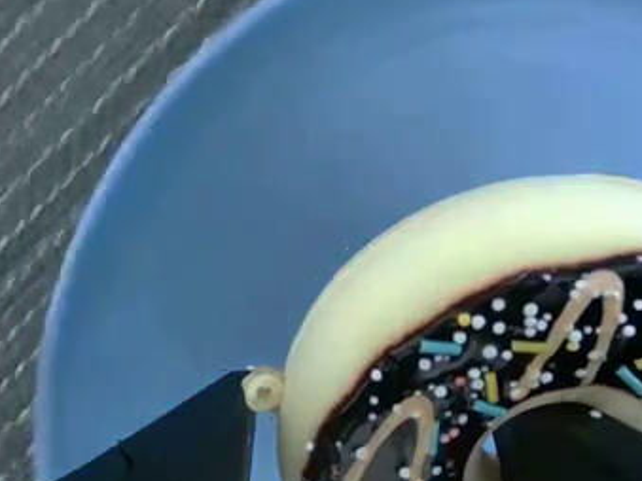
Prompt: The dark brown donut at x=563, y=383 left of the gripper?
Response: nope

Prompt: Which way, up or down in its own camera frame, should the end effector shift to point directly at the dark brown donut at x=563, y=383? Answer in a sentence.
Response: Pointing the TCP at the dark brown donut at x=563, y=383 means moving it in the image up.

